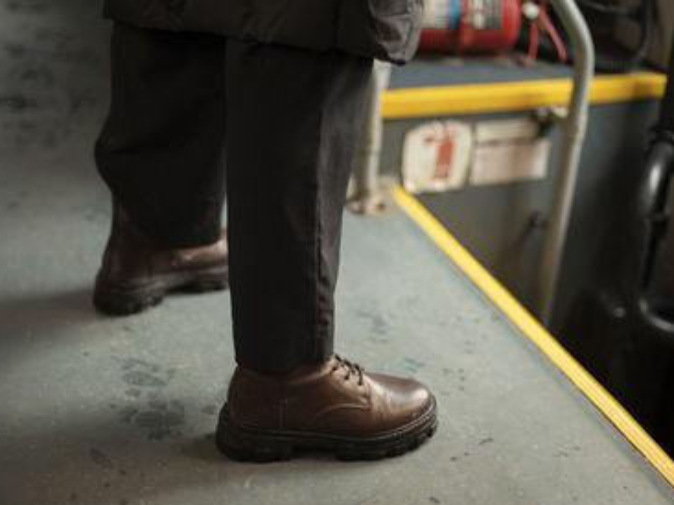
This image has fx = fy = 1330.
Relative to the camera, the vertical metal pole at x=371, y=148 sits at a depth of 249.6 cm.
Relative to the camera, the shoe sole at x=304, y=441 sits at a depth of 178.2 cm.
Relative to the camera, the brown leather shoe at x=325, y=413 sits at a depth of 176.1 cm.
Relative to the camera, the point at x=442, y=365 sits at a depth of 202.2 cm.
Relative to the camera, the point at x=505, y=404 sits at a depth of 193.4 cm.
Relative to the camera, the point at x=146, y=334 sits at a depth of 203.6 cm.
